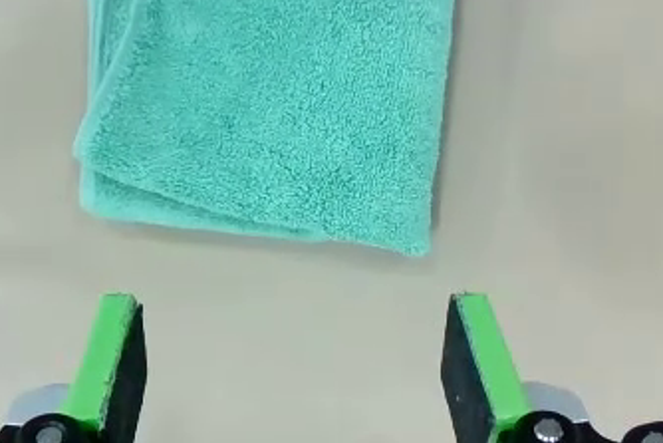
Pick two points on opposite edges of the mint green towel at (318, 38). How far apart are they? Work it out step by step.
Real size ≈ 17.5 cm
Edge pixels: (90, 29), (449, 44)
Size in the image = √((449 - 90)² + (44 - 29)²) = 359 px
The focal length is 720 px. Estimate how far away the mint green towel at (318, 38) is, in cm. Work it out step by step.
Distance from the camera = focal length · real size / size in the image = 720 · 17.5 / 359 = 35.1 cm
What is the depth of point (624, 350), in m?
0.314
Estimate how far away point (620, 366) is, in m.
0.316
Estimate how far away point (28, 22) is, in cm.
37.4
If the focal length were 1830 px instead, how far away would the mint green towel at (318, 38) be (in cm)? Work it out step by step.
Distance from the camera = focal length · real size / size in the image = 1830 · 17.5 / 359 = 89.2 cm
